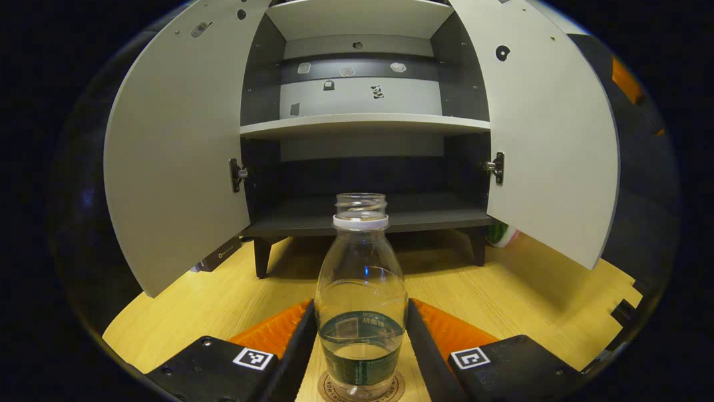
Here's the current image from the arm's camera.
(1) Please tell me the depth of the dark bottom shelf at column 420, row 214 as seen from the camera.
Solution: Approximately 0.381 metres.
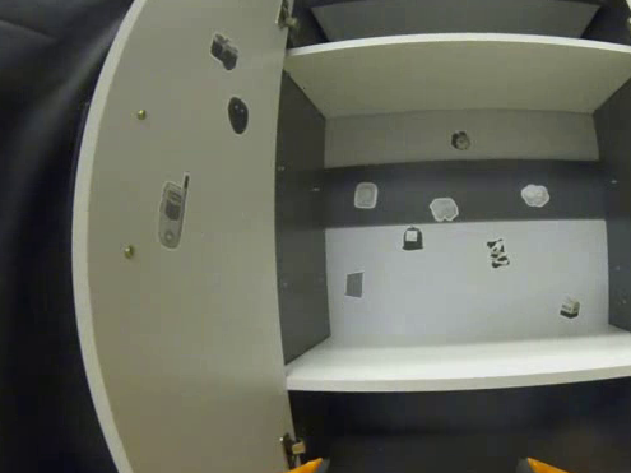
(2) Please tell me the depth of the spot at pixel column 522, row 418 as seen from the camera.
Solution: Approximately 0.540 metres.
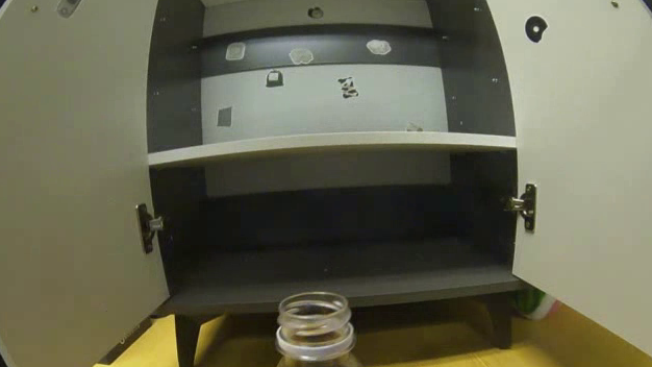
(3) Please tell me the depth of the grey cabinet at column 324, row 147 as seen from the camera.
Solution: Approximately 0.379 metres.
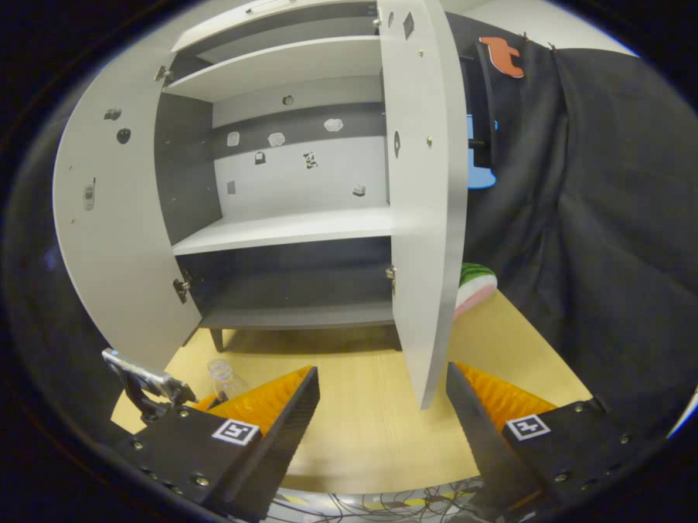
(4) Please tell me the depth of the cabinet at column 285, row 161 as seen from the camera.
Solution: Approximately 0.635 metres.
